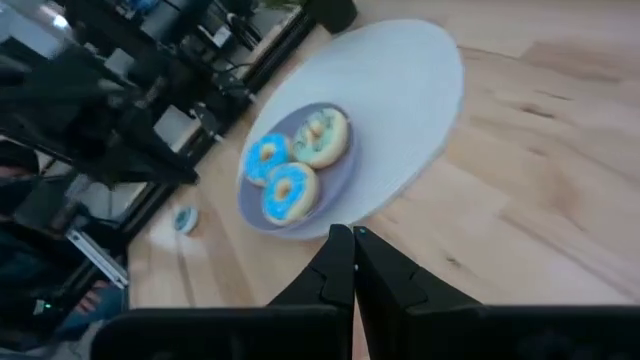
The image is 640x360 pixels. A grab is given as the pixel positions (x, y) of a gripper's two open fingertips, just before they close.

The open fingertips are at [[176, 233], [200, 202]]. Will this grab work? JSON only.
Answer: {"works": true}

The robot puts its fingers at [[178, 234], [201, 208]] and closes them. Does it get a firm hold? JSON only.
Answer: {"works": true}

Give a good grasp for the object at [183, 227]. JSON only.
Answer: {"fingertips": [[179, 238], [198, 203]]}

